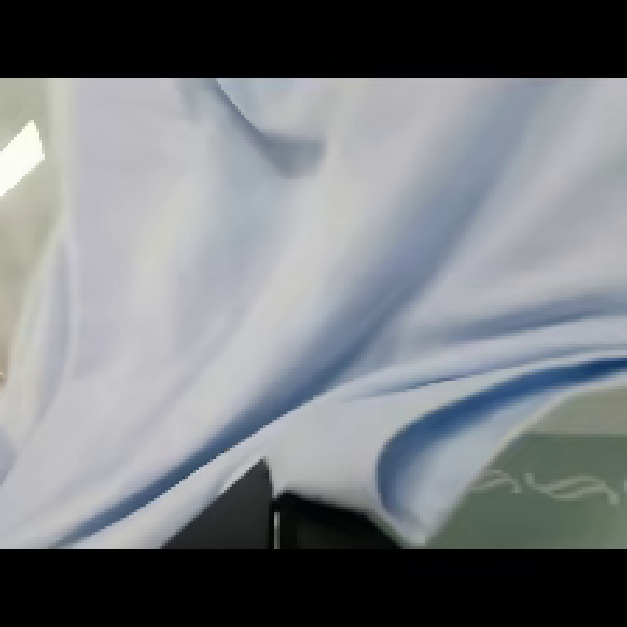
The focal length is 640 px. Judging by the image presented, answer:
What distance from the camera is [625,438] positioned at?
0.218m

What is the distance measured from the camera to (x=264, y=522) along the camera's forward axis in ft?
0.488

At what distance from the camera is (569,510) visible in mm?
236

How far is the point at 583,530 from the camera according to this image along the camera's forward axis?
234mm

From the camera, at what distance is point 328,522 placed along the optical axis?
0.143 m

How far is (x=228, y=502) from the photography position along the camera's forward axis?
0.155m

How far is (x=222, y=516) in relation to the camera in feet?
0.480

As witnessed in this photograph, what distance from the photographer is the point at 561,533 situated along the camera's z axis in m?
0.240

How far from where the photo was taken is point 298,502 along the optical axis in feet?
0.516
